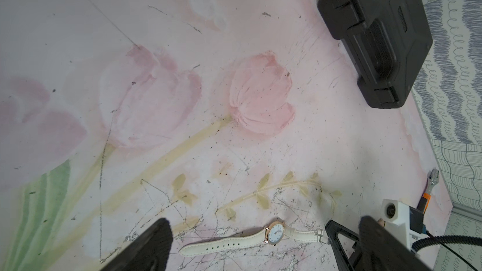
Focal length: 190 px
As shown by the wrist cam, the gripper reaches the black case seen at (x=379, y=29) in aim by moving up.
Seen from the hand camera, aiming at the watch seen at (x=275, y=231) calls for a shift down.
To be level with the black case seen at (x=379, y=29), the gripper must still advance 27.4 cm.
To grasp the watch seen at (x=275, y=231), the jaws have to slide right.
